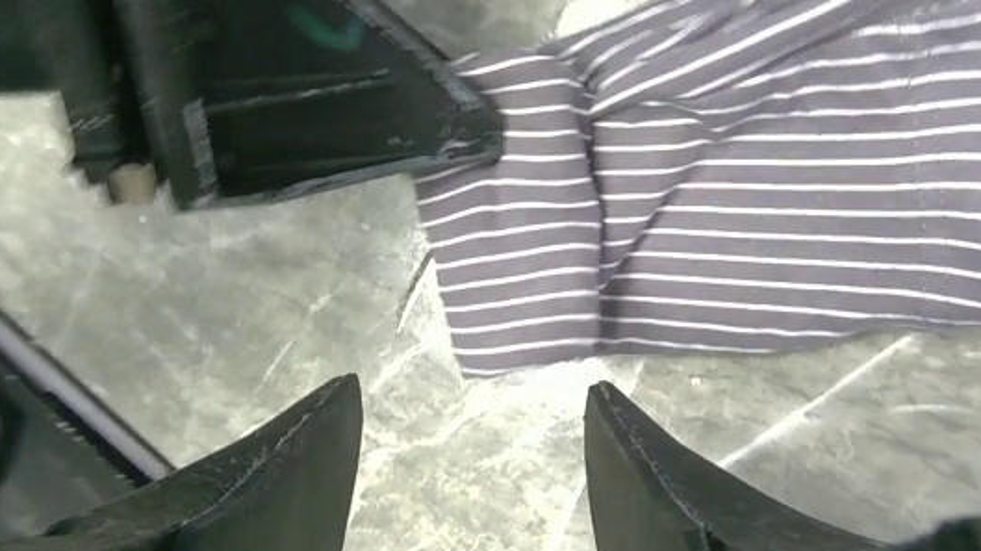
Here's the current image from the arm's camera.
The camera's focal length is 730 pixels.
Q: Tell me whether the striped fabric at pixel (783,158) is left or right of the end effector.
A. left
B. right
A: B.
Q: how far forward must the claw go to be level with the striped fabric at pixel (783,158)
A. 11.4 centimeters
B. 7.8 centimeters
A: B.
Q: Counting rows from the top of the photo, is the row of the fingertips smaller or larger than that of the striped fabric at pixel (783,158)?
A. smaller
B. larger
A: B.
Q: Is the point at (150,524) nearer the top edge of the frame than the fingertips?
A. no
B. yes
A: A.
